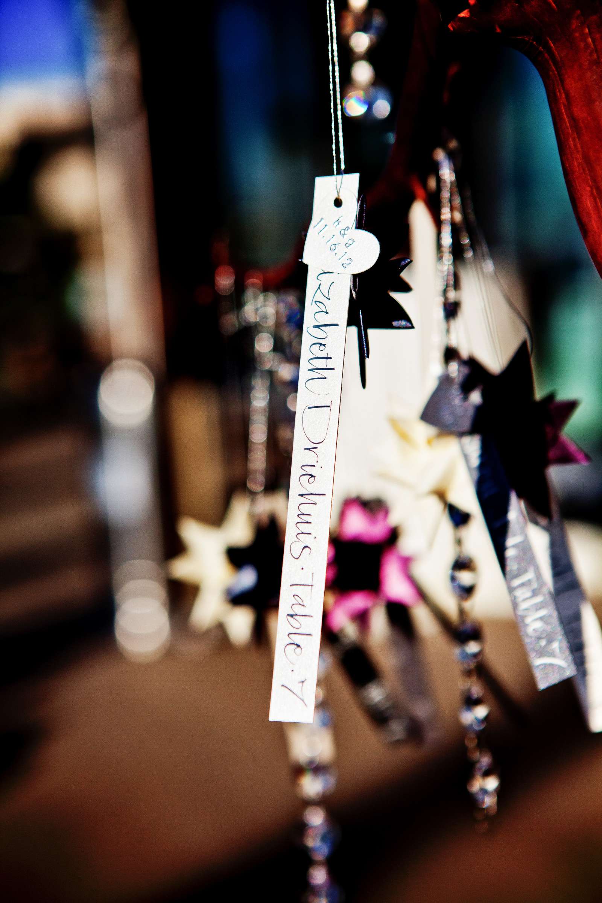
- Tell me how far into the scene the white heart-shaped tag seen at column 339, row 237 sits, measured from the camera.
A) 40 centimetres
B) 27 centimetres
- B
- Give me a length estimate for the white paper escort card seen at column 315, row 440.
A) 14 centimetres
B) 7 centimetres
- A
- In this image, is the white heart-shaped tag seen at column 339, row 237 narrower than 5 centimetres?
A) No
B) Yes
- B
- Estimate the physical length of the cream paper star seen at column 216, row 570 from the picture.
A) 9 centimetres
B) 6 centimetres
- B
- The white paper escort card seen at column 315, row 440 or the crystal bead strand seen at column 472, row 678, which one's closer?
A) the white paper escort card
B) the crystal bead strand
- A
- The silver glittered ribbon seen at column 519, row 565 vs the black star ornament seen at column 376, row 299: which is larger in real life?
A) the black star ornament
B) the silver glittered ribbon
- B
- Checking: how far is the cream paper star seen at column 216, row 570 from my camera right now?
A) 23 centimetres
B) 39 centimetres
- B
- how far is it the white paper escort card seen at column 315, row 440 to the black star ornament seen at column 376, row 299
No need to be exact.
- 4 centimetres
